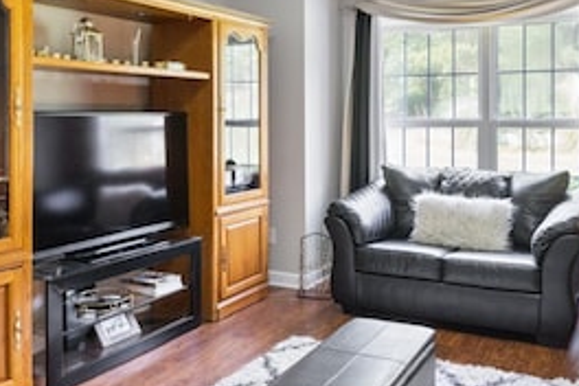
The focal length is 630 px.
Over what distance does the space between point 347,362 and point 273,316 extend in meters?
1.93

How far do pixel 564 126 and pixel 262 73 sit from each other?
219 centimetres

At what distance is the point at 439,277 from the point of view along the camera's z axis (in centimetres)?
367

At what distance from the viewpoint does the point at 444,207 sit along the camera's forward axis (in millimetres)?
3954

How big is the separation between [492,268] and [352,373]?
167 centimetres

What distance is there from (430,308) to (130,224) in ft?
5.90

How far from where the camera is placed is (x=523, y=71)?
4.41 meters

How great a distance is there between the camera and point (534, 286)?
11.2 feet

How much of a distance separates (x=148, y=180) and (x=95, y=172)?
39 centimetres

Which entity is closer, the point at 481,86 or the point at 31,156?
the point at 31,156

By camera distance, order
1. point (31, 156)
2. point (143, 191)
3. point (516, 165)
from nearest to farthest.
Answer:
point (31, 156) → point (143, 191) → point (516, 165)

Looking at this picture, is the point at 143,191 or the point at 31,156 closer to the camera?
the point at 31,156

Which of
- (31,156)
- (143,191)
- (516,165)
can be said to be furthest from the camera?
(516,165)

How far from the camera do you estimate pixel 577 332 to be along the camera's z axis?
3.60 meters

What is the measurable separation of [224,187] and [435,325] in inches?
61.3

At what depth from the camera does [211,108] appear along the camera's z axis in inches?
156

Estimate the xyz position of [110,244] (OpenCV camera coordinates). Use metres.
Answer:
(-0.95, 0.26, 3.59)

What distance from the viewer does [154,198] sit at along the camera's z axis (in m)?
3.86

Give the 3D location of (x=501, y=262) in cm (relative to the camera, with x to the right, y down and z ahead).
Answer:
(120, 38, 351)

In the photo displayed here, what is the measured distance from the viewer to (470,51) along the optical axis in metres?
4.59

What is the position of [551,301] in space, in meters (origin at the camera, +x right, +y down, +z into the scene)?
(1.43, 0.58, 3.36)

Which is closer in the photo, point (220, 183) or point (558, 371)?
point (558, 371)

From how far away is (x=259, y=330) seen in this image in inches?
153
